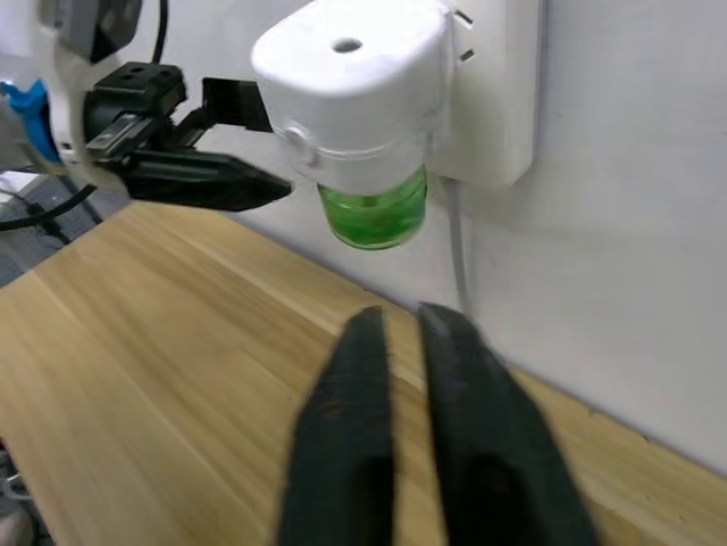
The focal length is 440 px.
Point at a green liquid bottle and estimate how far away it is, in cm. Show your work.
Location: (374, 212)
Edges: (328, 222), (425, 202)
Span in the image = √((425 - 328)² + (222 - 202)²) = 99 px
Physical span ≈ 3.9 cm
Distance = focal length · physical span / span in the image = 440 · 3.9 / 99 = 17.3 cm
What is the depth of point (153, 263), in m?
0.528
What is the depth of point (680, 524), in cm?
27.2
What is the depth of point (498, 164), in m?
0.190
